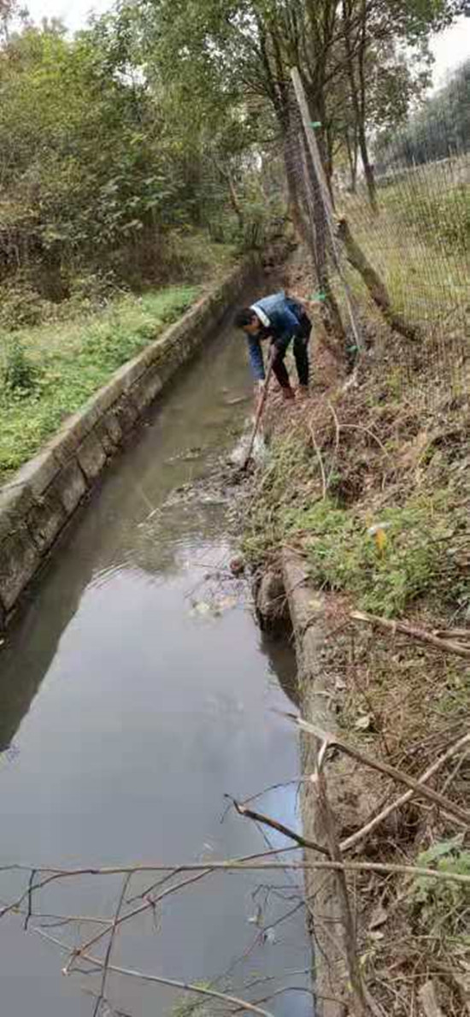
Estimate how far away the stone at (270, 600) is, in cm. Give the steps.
Endpoints: (268, 570), (274, 630)
Real size ≈ 36.4 cm
Apparent size = √((274 - 268)² + (630 - 570)²) = 60 px
Focal length ≈ 830 px
Depth = focal length × real size / apparent size = 830 × 36.4 / 60 = 503.5 cm
